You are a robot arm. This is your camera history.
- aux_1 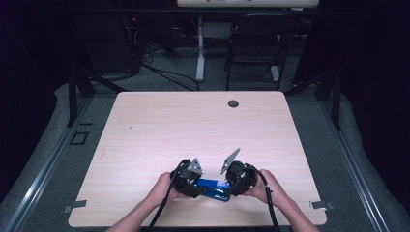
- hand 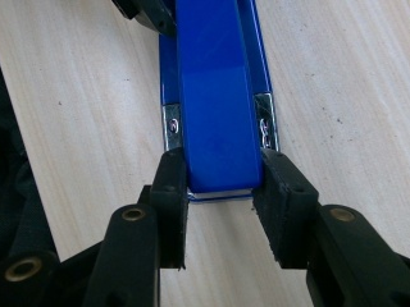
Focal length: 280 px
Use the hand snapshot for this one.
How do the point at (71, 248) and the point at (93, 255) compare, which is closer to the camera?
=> the point at (93, 255)
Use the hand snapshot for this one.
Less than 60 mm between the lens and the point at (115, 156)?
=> nope
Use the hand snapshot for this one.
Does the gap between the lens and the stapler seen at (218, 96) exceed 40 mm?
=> yep
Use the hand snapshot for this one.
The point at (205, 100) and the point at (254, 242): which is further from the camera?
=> the point at (254, 242)
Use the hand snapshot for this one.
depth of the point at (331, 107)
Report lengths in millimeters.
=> approximately 146 mm
